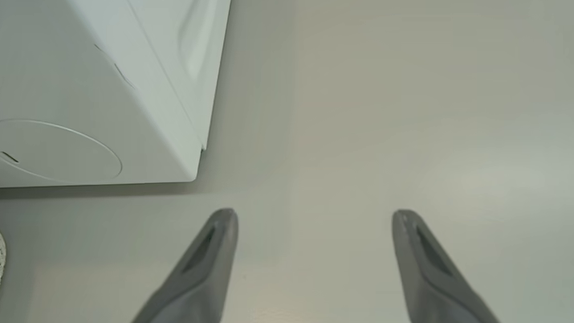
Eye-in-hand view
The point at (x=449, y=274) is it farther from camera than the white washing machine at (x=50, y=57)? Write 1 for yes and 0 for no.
0
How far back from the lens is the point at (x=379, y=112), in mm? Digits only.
478
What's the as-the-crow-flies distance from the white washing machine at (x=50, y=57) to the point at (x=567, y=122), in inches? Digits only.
19.5
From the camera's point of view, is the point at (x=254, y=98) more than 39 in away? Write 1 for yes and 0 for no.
0
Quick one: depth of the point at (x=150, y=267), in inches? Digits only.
15.1
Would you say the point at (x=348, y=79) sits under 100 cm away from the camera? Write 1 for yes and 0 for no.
1
